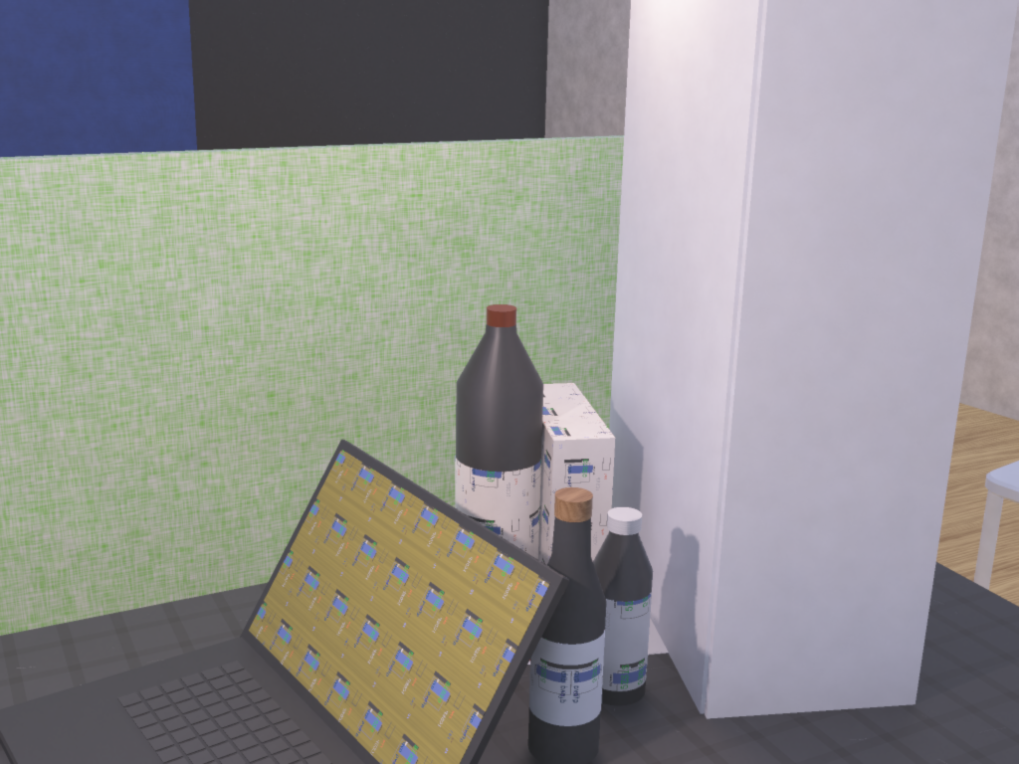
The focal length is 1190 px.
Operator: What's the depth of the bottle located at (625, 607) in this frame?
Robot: 103.5 centimeters.
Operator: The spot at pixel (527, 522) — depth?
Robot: 120.7 centimeters.
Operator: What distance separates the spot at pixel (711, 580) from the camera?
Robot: 101.6 centimeters.
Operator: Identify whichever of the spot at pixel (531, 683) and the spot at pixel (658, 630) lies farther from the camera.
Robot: The spot at pixel (658, 630).
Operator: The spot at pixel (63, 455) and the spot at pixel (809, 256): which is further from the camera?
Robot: The spot at pixel (63, 455).
